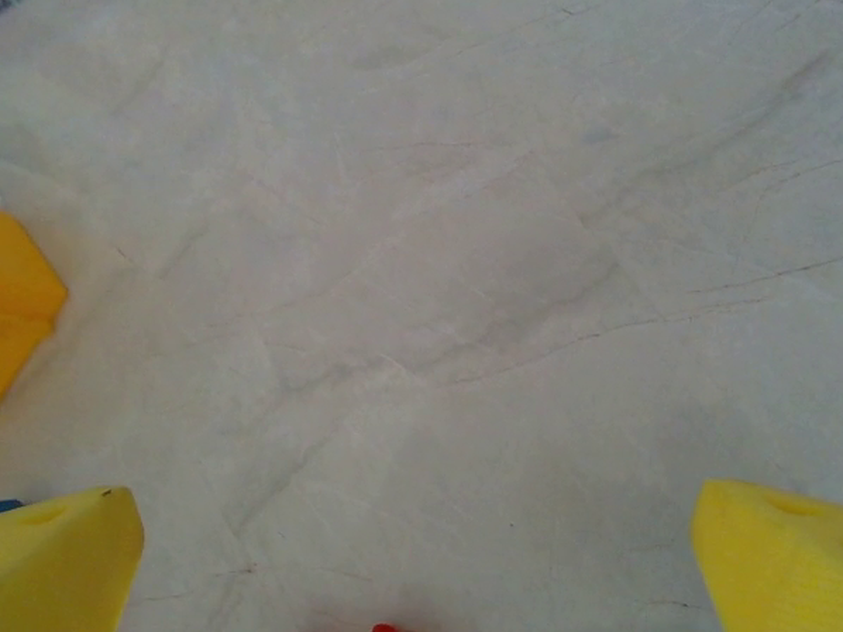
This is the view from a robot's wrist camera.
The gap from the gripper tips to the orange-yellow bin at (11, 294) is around 32 cm.
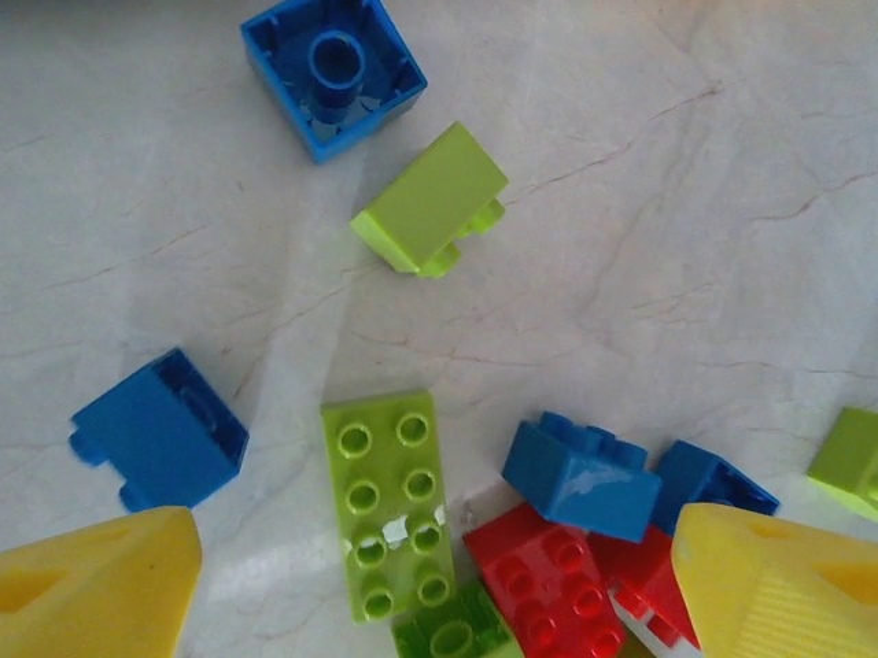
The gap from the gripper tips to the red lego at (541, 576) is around 8 cm.
